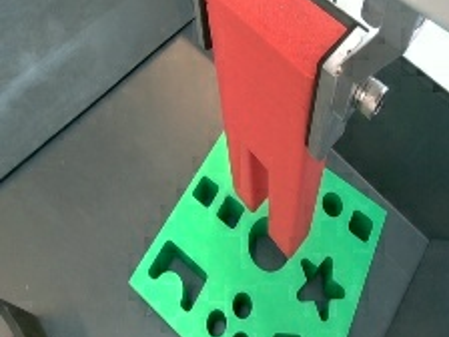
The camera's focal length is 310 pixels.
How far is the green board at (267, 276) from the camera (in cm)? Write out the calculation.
Actual size ≈ 24.2 cm
Opposite edges: (155, 239), (356, 307)
Size in the image = √((356 - 155)² + (307 - 239)²) = 212 px
Distance = focal length · actual size / size in the image = 310 · 24.2 / 212 = 35.4 cm
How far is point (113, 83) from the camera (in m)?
0.532
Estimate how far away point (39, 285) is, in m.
0.398
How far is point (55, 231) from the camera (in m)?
0.428
